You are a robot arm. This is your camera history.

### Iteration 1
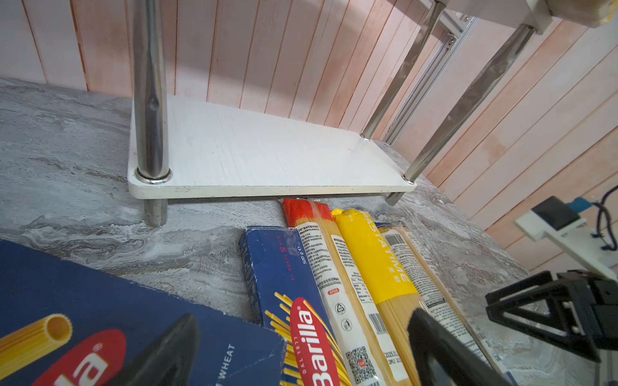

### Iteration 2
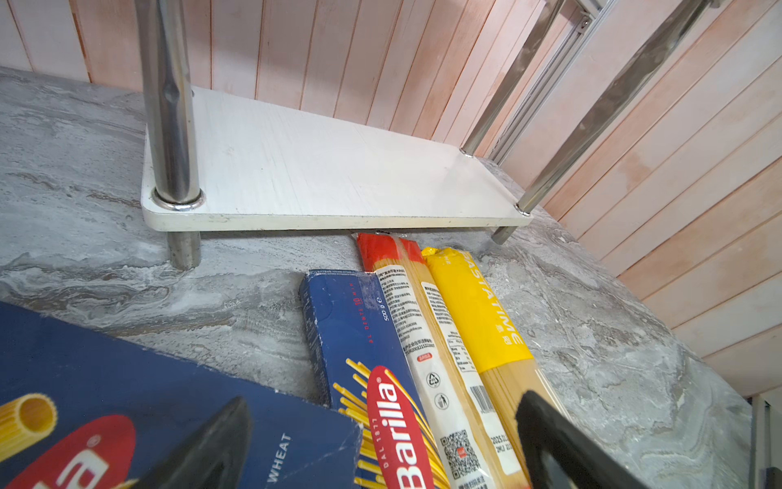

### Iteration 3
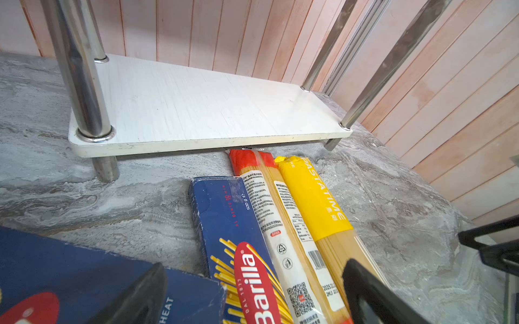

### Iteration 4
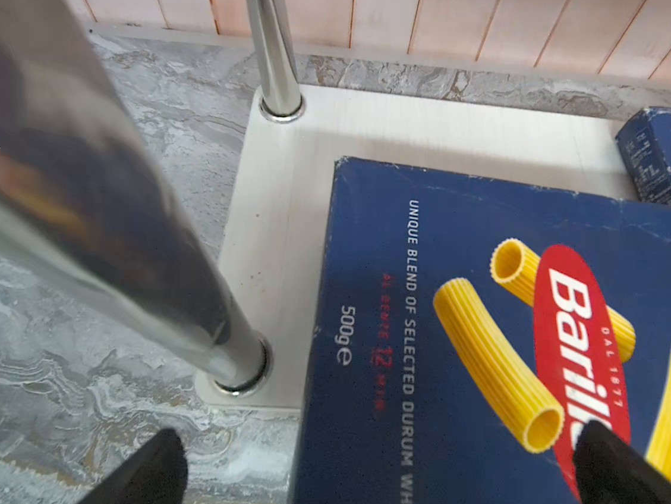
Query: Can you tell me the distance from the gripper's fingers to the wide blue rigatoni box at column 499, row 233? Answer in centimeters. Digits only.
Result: 9.9
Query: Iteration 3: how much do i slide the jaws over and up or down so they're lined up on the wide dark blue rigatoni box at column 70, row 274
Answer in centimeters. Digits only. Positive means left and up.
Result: (11.0, -1.6)
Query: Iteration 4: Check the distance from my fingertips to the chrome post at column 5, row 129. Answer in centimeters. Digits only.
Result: 8.9
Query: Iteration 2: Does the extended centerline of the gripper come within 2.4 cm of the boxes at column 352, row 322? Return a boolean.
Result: false
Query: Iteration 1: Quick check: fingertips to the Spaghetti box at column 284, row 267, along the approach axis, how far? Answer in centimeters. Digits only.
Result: 11.4
